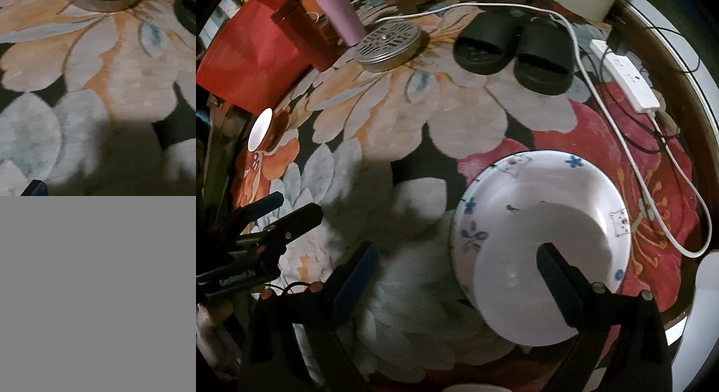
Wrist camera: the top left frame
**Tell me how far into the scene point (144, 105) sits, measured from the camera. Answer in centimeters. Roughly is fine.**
about 24 centimeters

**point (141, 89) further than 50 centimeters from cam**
no

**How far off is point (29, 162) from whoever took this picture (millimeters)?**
about 200 millimeters

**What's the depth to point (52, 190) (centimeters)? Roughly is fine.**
about 19 centimeters

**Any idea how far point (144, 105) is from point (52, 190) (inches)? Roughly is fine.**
about 6 inches

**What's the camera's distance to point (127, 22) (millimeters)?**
about 302 millimeters

